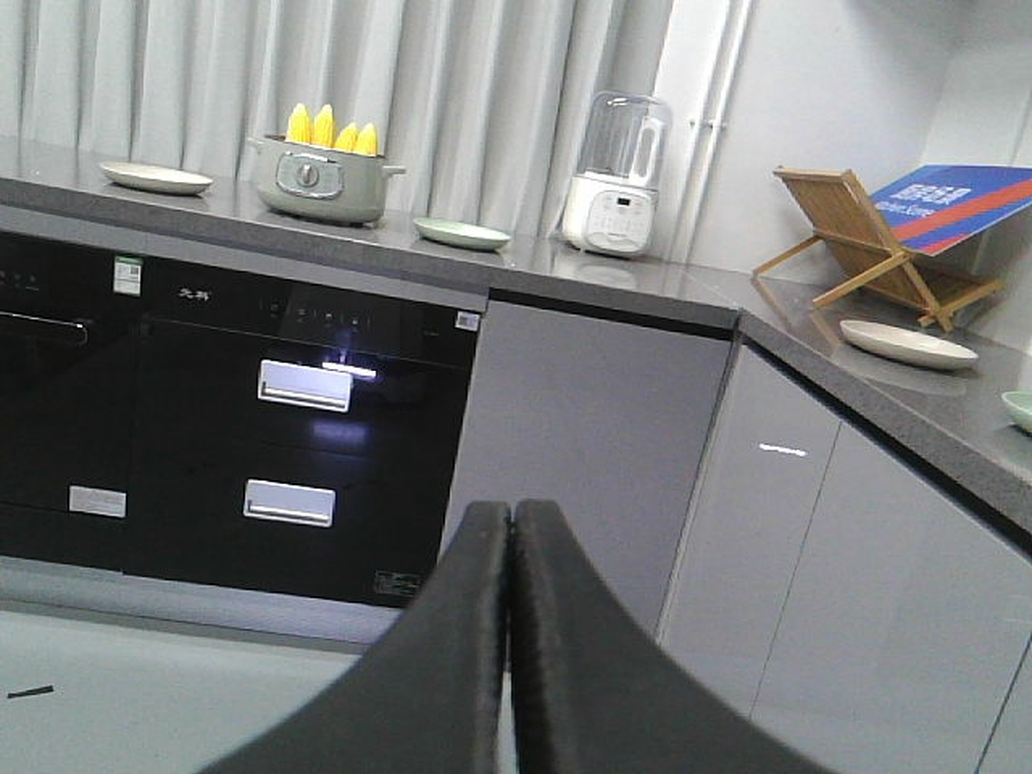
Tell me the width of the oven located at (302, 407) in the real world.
It's about 58.4 cm across.
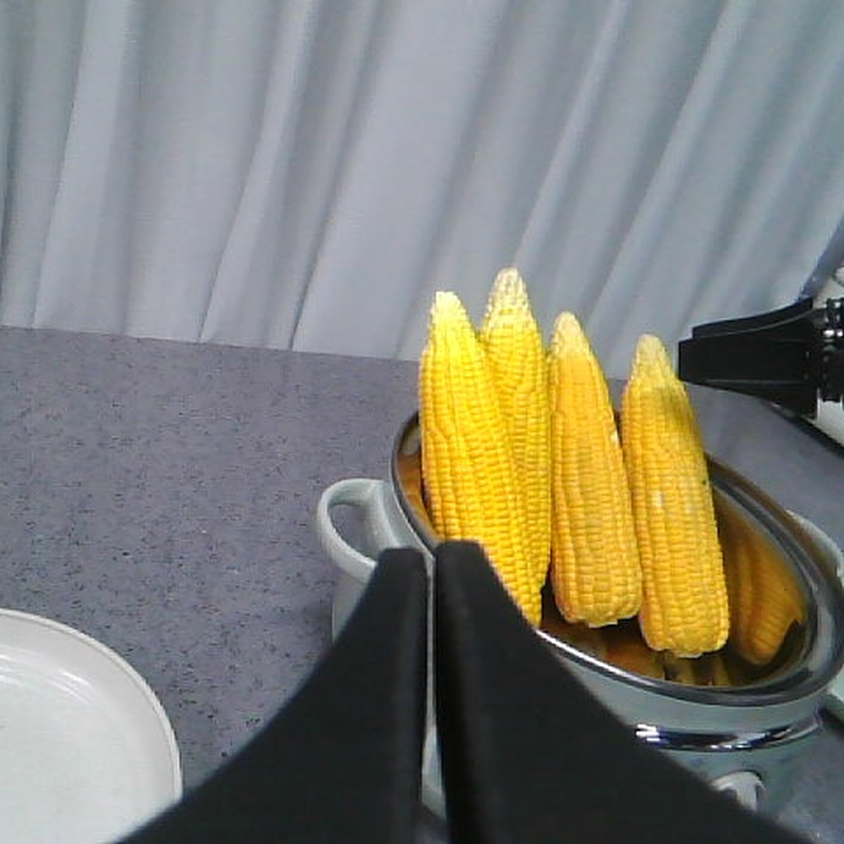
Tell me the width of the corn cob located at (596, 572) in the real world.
It's about 3.9 cm across.
